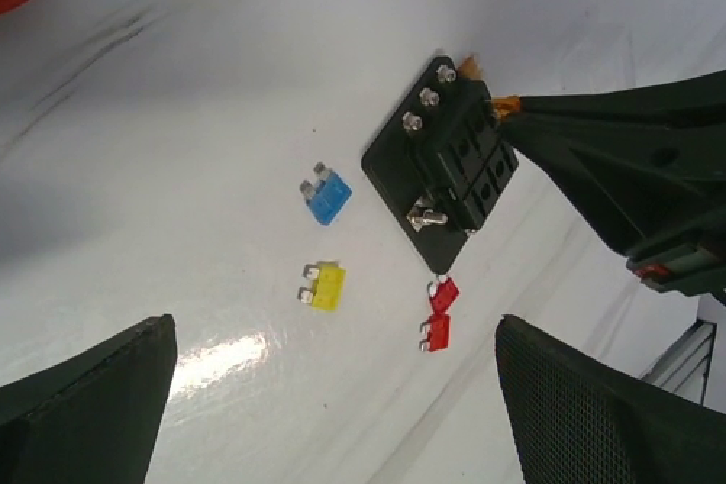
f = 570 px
What distance is the blue fuse at (326, 197) from the camera at?
Answer:
9.0 in
gripper axis vs the blue fuse at (326, 197): inside 2 in? Write 1 for yes and 0 for no.
Answer:
1
